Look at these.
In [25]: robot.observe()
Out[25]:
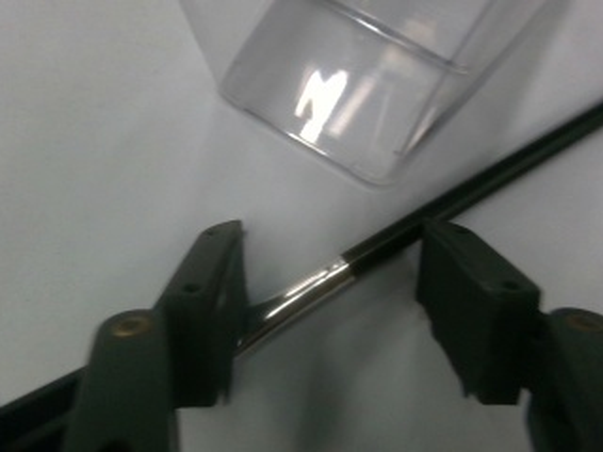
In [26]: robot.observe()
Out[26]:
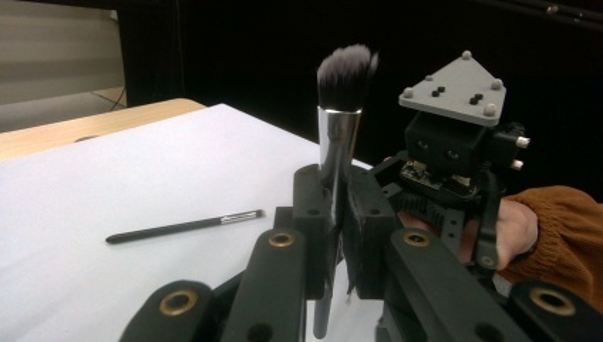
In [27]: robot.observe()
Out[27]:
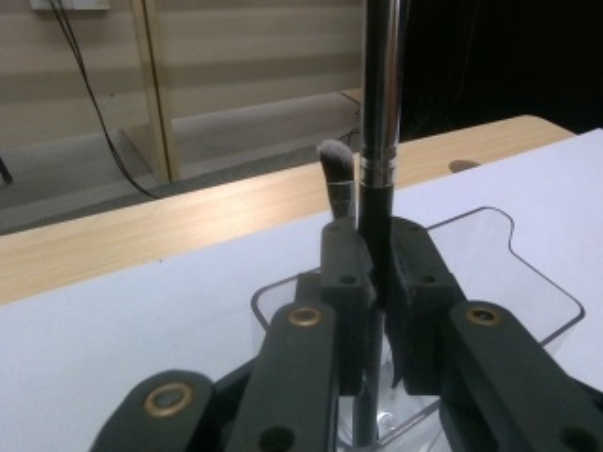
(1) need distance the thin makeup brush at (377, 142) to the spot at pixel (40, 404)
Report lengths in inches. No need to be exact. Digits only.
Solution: 8
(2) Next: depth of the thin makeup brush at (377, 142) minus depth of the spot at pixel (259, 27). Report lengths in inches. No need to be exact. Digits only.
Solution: -51
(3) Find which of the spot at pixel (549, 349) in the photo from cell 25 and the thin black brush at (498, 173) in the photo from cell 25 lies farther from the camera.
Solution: thin black brush at (498, 173) in the photo from cell 25
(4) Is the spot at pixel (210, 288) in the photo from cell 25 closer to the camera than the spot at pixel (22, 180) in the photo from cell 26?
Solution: Yes.
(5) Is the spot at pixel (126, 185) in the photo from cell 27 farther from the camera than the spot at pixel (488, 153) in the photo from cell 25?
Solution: Yes.
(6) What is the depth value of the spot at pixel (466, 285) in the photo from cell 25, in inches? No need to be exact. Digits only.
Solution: 3
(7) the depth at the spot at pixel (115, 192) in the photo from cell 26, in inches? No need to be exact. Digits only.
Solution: 13
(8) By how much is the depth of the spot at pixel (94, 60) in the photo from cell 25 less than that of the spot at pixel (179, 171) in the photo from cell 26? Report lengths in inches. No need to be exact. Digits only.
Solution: 11
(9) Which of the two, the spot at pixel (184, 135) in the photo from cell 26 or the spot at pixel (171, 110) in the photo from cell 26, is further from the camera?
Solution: spot at pixel (171, 110) in the photo from cell 26
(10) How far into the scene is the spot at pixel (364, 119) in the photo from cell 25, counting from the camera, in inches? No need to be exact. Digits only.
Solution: 5
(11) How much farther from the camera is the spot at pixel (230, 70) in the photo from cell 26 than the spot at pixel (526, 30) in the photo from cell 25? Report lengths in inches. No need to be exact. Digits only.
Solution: 43
